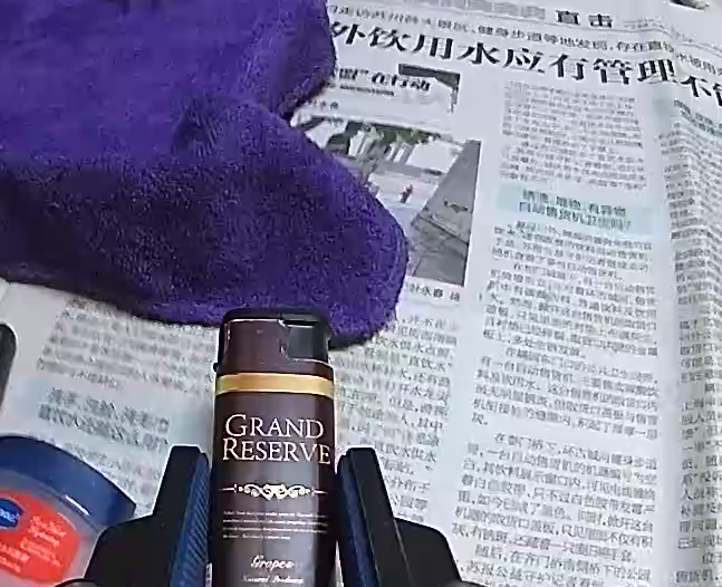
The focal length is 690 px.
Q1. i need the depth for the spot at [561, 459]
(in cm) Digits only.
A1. 15.5

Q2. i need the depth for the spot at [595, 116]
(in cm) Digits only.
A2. 22.7

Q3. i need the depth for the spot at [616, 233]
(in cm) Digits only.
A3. 19.6

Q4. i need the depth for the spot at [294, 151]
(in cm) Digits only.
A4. 16.6

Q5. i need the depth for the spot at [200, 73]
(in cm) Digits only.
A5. 22.9

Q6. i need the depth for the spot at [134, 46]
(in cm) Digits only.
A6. 23.9

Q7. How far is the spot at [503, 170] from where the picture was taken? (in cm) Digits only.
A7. 21.0

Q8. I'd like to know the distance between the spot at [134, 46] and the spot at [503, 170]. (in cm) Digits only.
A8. 14.4

